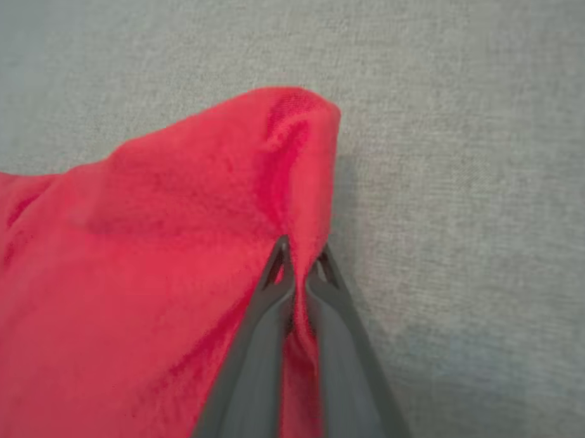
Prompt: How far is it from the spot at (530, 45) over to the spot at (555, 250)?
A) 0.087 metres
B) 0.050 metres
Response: A

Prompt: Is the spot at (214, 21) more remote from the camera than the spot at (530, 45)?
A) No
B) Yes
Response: B

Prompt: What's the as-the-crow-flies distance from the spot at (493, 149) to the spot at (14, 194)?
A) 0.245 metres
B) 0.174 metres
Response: A

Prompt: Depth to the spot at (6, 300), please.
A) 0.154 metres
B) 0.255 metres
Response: A

